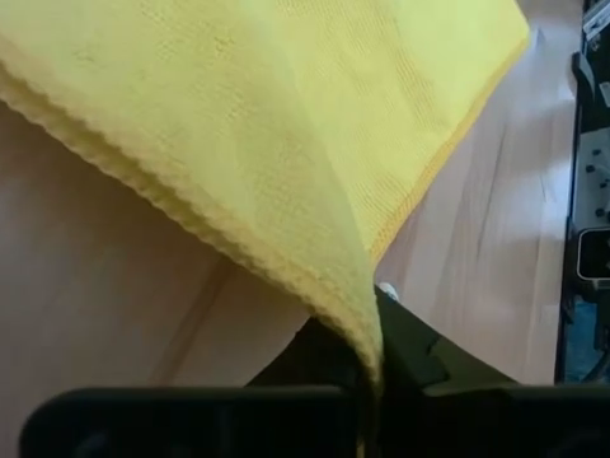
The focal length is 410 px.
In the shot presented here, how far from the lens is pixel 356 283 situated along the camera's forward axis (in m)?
0.087

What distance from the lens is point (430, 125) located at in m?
0.175

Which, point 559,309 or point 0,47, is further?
point 559,309

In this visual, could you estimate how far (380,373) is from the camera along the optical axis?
0.236ft

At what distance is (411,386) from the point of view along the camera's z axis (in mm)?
62

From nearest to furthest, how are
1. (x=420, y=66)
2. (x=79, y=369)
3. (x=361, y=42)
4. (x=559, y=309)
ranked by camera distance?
1. (x=79, y=369)
2. (x=361, y=42)
3. (x=420, y=66)
4. (x=559, y=309)

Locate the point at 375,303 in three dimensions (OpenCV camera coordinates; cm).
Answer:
(1.5, 1.6, 8.8)

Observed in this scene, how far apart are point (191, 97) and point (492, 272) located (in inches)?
6.91

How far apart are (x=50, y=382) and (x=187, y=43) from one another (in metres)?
0.078

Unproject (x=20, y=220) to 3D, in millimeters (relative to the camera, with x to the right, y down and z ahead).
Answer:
(-54, -2, 80)

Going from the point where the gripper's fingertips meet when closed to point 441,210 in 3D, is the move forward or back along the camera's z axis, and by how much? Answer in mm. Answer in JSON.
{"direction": "forward", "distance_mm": 74}

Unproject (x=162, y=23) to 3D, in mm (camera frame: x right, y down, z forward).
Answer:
(-33, -47, 95)

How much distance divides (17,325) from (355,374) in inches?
2.48

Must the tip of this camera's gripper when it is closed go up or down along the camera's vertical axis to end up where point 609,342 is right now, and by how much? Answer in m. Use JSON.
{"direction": "down", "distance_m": 0.050}

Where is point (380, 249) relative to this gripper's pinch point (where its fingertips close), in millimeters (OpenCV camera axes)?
(12, -13, 33)

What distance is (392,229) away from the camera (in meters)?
0.147

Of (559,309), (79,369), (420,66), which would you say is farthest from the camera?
(559,309)

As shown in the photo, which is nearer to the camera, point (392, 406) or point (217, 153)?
point (392, 406)

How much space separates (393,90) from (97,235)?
0.120 meters

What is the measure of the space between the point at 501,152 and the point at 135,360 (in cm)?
22.4

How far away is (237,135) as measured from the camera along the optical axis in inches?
3.86

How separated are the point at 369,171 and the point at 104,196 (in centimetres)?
8.6

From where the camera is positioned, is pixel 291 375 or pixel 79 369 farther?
pixel 79 369

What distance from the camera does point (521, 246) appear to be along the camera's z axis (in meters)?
0.239

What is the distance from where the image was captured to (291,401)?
35mm

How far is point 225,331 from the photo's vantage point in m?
0.105

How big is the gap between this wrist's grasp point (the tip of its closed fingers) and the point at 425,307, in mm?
66
